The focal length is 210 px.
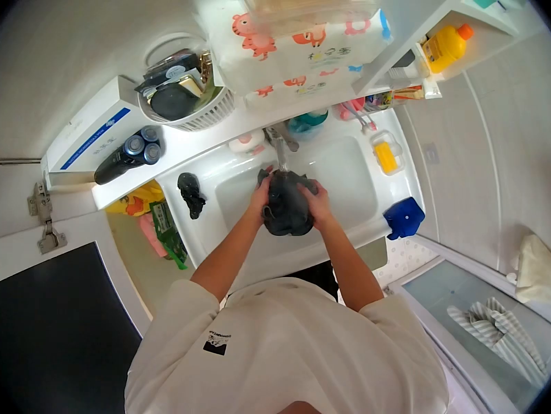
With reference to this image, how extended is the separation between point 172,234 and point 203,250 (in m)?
0.161

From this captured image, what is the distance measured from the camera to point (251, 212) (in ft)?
1.796

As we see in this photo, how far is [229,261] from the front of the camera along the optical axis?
1.519 ft

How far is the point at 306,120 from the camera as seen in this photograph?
0.451 m

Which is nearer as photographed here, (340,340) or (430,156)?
(340,340)

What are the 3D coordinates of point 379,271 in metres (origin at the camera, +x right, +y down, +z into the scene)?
(0.839, 0.525, 1.515)

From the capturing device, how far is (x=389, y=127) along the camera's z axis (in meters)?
0.596

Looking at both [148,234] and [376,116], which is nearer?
[376,116]

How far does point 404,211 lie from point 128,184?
0.748 m

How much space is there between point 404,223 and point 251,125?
0.594 metres

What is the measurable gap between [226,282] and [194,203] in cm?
28.1

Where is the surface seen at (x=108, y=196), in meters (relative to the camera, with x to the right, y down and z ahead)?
(-0.295, -0.017, 0.292)

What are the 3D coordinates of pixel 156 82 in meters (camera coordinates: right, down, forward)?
(-0.138, -0.144, 0.187)

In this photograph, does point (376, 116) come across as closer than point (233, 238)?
No

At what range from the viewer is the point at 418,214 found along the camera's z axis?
1.978 ft

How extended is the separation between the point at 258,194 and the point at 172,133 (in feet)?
1.019

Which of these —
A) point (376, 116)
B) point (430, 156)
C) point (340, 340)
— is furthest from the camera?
point (376, 116)

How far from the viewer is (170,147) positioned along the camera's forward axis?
0.945 feet

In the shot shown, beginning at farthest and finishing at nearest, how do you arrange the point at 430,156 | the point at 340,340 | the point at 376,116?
the point at 376,116 > the point at 430,156 > the point at 340,340

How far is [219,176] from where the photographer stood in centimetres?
64.7

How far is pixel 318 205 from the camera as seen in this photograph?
528mm

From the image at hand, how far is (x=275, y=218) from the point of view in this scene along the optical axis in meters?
0.530

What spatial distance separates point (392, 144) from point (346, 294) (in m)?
0.495
